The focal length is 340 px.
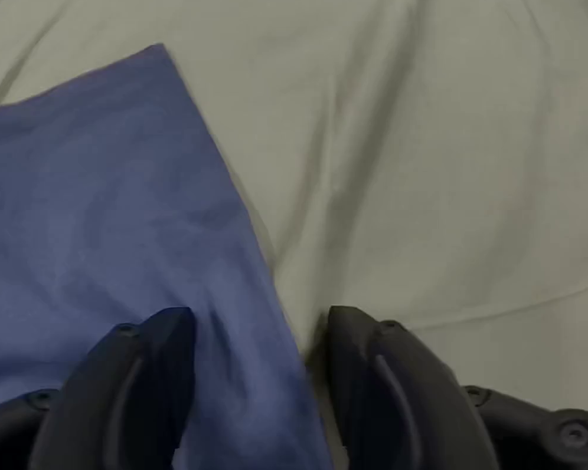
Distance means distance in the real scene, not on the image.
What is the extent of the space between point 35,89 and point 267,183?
0.467ft

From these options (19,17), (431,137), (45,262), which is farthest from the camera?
(19,17)

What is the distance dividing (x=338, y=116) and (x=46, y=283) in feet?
0.459

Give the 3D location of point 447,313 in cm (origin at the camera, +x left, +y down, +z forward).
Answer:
(-5.5, 2.9, 11.2)

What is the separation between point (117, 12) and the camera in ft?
0.525

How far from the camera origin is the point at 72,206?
0.117 meters

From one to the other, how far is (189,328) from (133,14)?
0.609 feet

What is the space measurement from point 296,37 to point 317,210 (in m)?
0.101

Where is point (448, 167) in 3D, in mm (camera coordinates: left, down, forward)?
(-67, -27, 134)

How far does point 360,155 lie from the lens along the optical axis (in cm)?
13.1

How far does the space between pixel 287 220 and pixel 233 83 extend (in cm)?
7.3

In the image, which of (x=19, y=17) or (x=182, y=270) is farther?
(x=19, y=17)

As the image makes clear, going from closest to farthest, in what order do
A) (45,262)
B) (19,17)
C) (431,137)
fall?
(45,262) < (431,137) < (19,17)

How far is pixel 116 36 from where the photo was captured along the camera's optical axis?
0.151 m

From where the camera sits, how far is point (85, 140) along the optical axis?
0.126 m

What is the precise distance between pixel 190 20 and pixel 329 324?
0.568ft

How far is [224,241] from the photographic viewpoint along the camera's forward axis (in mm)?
117

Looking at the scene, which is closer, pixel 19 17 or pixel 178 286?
pixel 178 286

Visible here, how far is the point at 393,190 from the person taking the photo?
0.127 m

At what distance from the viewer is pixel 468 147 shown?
5.44 inches

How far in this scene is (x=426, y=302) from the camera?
113 millimetres

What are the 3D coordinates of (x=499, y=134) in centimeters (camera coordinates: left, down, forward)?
(-10.3, -4.5, 14.3)

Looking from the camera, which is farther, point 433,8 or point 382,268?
point 433,8
